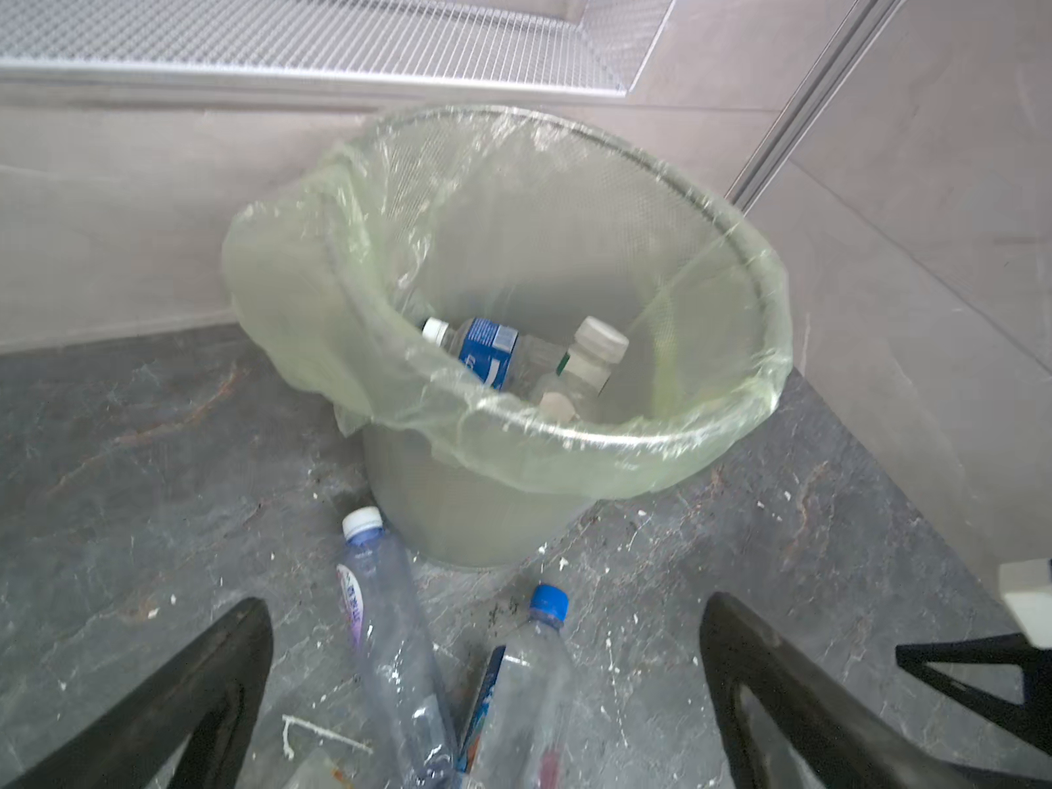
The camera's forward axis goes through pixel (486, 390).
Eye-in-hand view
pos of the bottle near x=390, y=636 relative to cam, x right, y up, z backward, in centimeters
(-7.5, -18.6, -33.4)

